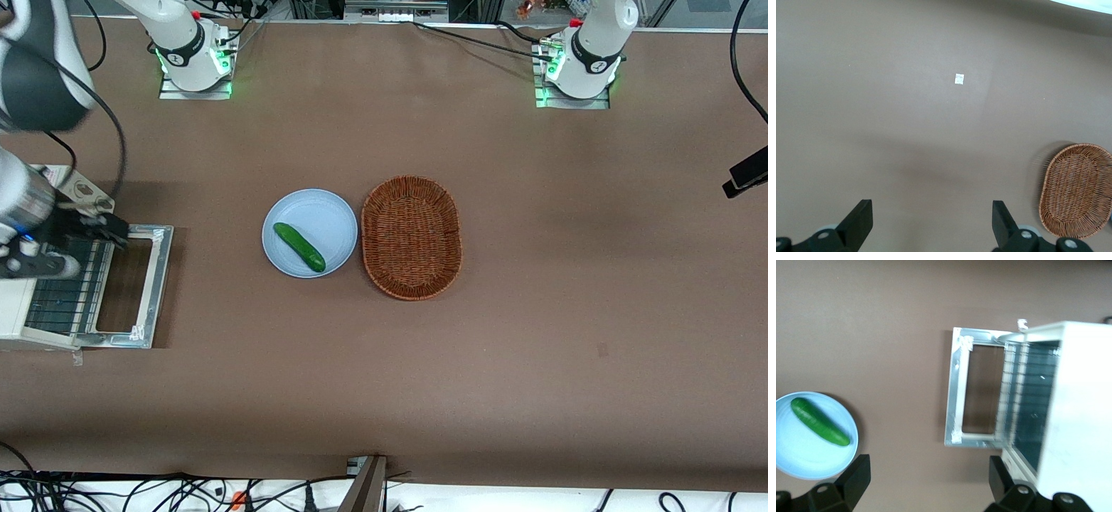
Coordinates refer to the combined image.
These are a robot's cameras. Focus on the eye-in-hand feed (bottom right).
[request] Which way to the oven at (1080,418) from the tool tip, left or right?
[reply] I'd say right.
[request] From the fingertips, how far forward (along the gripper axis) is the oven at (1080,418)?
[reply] Approx. 18.5 cm.
